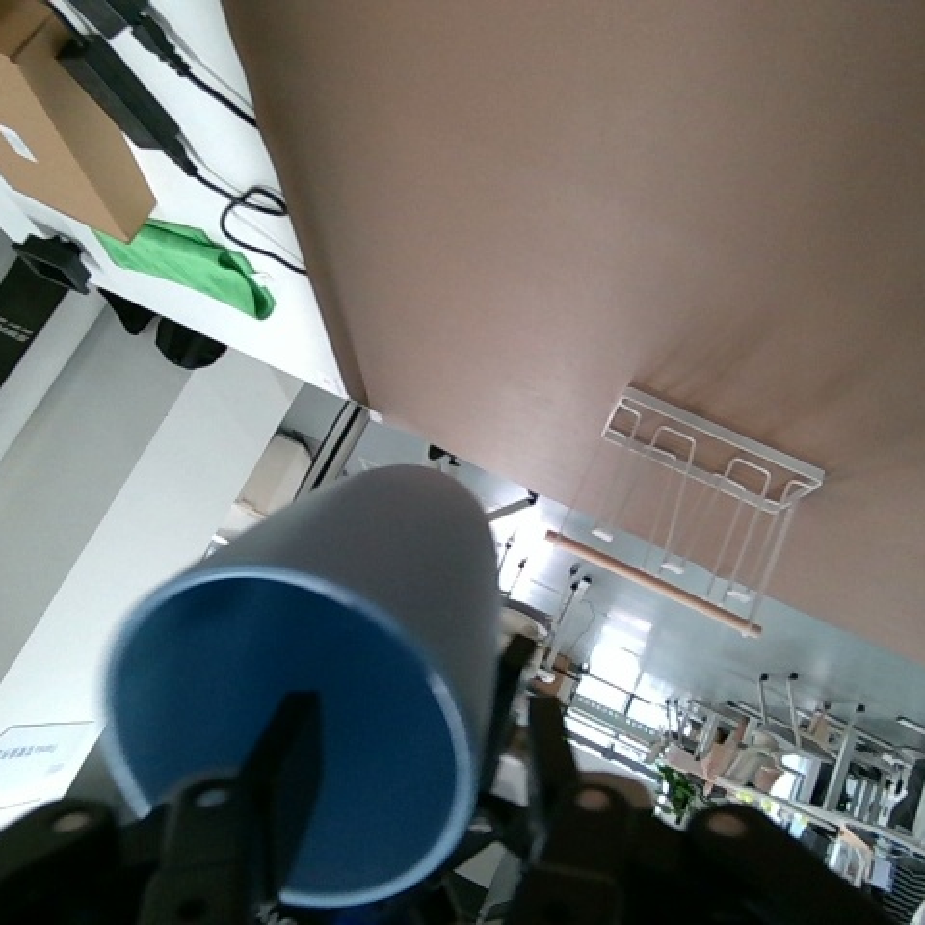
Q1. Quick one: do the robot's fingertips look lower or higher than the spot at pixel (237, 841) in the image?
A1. Higher

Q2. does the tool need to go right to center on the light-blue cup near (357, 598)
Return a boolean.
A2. False

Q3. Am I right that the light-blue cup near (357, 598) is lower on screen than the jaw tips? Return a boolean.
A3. False

